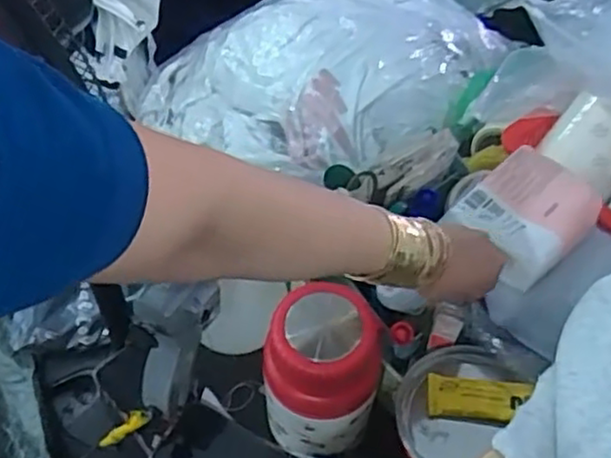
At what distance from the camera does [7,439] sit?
109.3 cm

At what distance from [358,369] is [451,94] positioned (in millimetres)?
708

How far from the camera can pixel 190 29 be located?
1.546 m

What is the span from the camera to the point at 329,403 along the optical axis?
0.541 m

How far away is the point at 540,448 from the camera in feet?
1.040

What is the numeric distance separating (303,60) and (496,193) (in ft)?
1.990

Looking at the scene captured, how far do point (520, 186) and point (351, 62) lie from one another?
562 millimetres

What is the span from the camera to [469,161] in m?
0.773

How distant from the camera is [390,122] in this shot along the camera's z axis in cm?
109.4

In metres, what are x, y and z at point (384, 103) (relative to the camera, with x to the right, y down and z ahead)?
(0.125, -0.199, 1.104)

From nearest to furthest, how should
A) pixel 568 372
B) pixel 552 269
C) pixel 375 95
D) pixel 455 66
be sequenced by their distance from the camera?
pixel 568 372 → pixel 552 269 → pixel 375 95 → pixel 455 66

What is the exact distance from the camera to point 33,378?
1146 mm

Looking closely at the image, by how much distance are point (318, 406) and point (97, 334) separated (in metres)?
0.685

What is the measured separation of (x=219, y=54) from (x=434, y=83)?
0.405 meters

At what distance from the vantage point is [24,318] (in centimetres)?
114.3

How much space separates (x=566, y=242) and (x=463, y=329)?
0.118m

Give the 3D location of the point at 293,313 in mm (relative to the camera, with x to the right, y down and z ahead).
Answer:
(-9, 68, 553)

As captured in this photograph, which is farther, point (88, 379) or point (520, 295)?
point (88, 379)

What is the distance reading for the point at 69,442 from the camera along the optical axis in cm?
108.9

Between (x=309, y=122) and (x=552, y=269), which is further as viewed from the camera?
(x=309, y=122)

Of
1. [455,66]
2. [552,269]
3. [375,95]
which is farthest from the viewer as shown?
[455,66]

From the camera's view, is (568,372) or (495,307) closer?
(568,372)

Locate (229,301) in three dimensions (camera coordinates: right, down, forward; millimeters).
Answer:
(-75, 72, 678)
